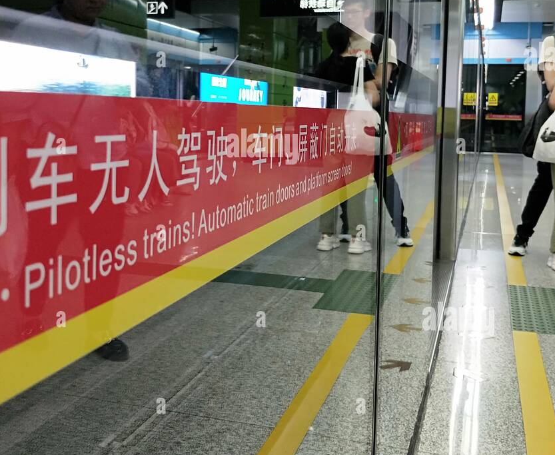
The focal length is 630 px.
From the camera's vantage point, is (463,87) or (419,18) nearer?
(419,18)

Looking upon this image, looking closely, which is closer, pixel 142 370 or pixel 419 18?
pixel 142 370

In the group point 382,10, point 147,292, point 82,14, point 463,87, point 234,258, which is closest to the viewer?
point 82,14

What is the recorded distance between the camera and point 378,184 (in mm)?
1738

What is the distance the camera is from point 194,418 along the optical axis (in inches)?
36.9

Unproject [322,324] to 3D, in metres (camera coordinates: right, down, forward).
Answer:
(0.10, 0.21, 1.42)

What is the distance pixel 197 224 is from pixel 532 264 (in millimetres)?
4246

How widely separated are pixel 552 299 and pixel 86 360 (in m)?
3.60

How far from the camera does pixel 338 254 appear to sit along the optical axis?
4.90ft

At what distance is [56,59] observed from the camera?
0.52 meters

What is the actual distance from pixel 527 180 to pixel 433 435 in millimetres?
9633

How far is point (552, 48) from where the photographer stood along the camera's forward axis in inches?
165

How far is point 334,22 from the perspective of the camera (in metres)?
1.26

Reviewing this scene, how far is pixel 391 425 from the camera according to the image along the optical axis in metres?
1.89

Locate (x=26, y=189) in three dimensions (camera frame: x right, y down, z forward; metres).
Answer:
(-0.21, -0.03, 0.52)

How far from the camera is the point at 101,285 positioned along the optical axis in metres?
0.64

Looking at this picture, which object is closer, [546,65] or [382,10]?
[382,10]

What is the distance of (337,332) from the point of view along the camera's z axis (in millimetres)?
1477

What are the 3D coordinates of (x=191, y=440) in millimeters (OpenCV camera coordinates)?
(-125, 306, 937)

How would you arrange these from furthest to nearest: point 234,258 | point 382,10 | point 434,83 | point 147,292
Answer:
point 434,83
point 382,10
point 234,258
point 147,292

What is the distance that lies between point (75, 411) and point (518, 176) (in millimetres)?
12070

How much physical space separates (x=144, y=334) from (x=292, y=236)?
1.75 ft

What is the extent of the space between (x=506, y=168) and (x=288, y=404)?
13.6m
